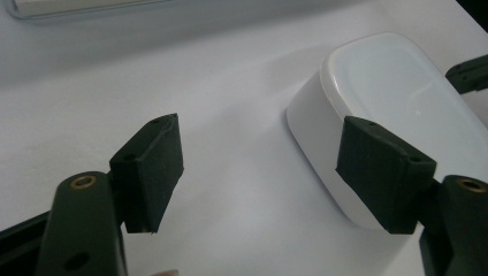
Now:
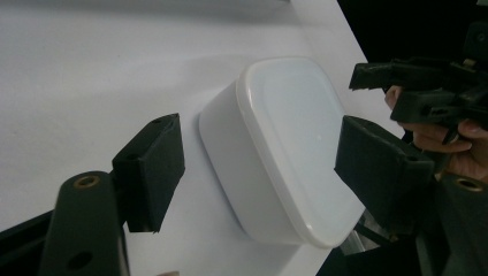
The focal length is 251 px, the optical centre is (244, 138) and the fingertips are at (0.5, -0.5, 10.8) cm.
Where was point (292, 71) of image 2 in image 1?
[376, 49]
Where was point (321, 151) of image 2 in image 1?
[423, 125]
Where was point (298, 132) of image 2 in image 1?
[393, 110]
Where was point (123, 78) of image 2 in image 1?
[218, 90]
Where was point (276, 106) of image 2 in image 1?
[364, 87]
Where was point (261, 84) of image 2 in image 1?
[345, 68]
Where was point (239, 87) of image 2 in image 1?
[323, 76]
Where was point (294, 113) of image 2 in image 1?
[384, 91]
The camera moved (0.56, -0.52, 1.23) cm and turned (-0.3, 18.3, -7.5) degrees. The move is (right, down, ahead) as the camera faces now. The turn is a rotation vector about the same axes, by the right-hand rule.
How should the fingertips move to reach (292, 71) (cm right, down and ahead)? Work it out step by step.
Match in image 1: (376, 49)
Lens distortion: small
Corrected for the turn = (376, 49) rotated by (0.3, -18.3, 7.5) degrees = (295, 68)
Parallax in x = 295 - 292 = 3 px, too small to triangulate
Estimated depth: about 18.1 cm
Right of the camera = (x - centre x) * depth / focal length = (292 - 244) * 18.1 / 251 = 3.5 cm
Down from the camera = (y - centre y) * depth / focal length = (71 - 138) * 18.1 / 251 = -4.8 cm
Offset = (right, down, depth) - fingertips = (3.5, -4.8, 18.1) - (0.5, -0.5, 10.8) = (3.0, -4.3, 7.3) cm
Between the fingers? no
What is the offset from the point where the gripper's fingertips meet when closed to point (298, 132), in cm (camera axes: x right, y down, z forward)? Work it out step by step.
Match in image 1: (393, 110)
Lens distortion: small
Corrected for the turn = (393, 110) rotated by (0.3, -18.3, 7.5) degrees = (301, 125)
Parallax in y = 125 - 132 = -7 px, too small to triangulate
Estimated depth: about 16.2 cm
Right of the camera = (x - centre x) * depth / focal length = (298 - 244) * 16.2 / 251 = 3.5 cm
Down from the camera = (y - centre y) * depth / focal length = (132 - 138) * 16.2 / 251 = -0.4 cm
Offset = (right, down, depth) - fingertips = (3.5, -0.4, 16.2) - (0.5, -0.5, 10.8) = (3.0, 0.1, 5.4) cm
Between the fingers? no
